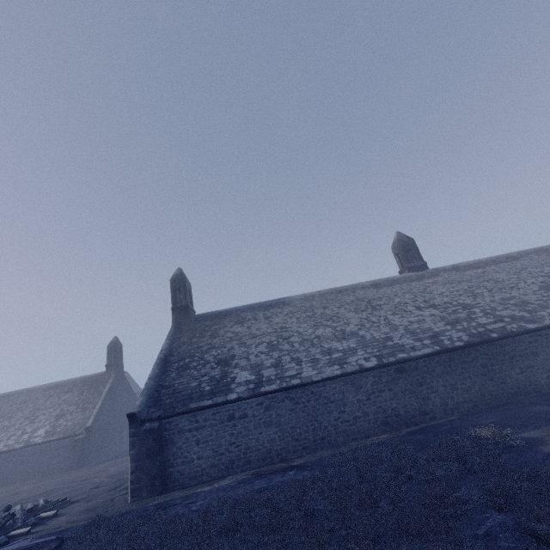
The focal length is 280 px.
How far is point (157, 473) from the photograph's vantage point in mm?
11305

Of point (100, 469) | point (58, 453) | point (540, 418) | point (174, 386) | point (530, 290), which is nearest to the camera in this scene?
point (540, 418)

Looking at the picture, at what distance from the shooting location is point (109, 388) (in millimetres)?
30891

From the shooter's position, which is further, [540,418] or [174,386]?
[174,386]

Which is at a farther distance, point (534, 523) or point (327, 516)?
point (327, 516)

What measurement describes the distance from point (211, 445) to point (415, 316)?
13.1 meters

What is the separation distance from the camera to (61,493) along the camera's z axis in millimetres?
15789

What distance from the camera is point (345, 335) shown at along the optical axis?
15.8 metres

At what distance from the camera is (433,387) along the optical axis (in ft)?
43.2

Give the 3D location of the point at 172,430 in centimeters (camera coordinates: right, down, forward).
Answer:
(-456, 692, 1220)

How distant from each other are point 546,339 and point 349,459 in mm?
13147

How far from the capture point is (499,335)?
14.0m

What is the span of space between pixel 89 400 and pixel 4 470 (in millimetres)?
7725

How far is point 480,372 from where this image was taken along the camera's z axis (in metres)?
13.5

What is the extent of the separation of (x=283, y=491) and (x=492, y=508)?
4.98 metres

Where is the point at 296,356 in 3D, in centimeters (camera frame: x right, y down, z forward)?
(113, 436, 1477)

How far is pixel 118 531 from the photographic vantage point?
7.68 metres

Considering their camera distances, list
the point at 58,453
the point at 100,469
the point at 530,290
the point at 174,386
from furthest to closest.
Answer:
the point at 58,453 → the point at 100,469 → the point at 530,290 → the point at 174,386

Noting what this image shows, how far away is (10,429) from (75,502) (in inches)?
888

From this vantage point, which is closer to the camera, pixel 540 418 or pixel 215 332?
pixel 540 418

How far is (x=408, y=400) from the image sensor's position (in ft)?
42.4

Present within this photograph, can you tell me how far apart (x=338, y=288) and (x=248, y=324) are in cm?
789

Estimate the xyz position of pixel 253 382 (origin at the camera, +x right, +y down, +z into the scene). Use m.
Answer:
(-1.02, 5.25, 13.38)
